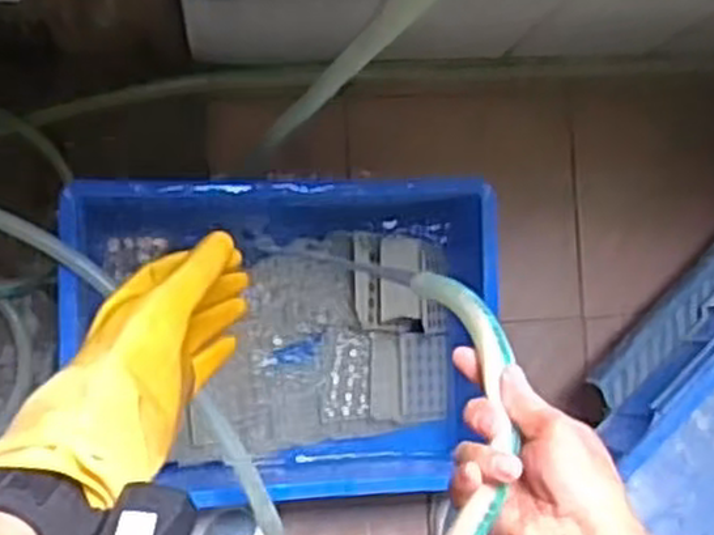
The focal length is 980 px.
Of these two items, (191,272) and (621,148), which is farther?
(621,148)

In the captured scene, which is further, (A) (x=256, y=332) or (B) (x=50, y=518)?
(A) (x=256, y=332)

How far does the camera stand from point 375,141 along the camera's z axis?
1.28 metres

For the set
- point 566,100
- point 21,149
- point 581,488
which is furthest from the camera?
point 566,100

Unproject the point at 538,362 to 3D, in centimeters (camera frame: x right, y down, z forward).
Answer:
(25.2, 13.3, 134.8)

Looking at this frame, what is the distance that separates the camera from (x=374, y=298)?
1.18 metres

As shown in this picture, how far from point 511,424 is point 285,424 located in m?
0.68

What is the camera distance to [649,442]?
97.3cm

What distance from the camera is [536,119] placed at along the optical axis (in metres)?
1.31

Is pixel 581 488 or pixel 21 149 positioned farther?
pixel 21 149

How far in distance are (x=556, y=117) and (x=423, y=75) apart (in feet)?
0.63

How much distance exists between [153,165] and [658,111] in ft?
2.20

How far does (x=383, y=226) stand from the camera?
1.21 metres

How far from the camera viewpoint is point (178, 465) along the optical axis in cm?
118.7

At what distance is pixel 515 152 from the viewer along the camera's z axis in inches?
51.83

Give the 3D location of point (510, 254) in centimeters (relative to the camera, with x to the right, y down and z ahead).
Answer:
(21.4, -1.8, 135.2)

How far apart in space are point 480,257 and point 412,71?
293 mm

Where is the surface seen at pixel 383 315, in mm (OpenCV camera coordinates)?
(32, 59, 1178)

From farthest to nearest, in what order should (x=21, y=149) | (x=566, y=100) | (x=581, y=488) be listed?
1. (x=566, y=100)
2. (x=21, y=149)
3. (x=581, y=488)

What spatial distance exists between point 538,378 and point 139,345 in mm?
928

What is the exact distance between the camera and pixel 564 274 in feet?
4.36

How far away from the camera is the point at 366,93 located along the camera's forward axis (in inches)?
49.87

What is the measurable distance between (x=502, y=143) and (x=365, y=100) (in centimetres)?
19.7
